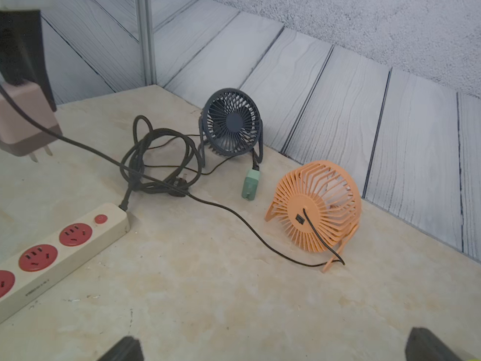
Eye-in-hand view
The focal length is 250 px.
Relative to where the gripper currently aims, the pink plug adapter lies 8 in left and 2 in up.
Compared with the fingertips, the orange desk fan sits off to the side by 3 in right.
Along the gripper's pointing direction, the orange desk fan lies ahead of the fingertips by 11 in.
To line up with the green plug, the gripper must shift left.
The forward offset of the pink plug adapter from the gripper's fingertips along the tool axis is 5 in.
